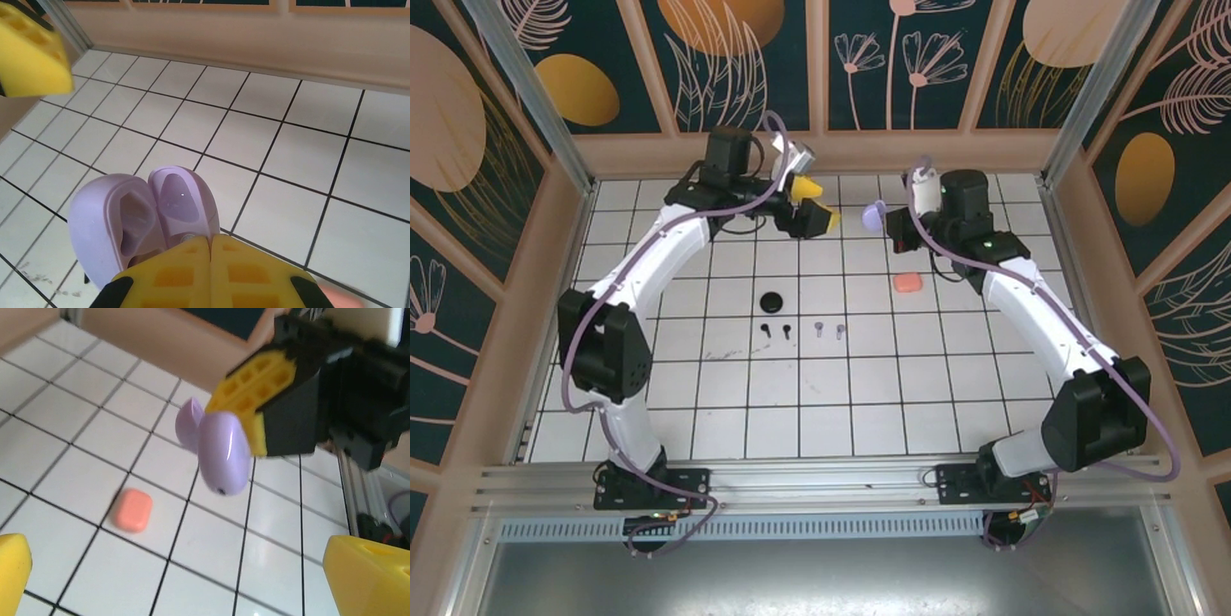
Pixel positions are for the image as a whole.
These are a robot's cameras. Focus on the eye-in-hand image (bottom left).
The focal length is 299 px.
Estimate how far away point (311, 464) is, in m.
0.627
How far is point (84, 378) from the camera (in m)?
0.564
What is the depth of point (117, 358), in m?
0.638
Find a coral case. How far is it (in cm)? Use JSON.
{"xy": [133, 510], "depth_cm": 39.7}
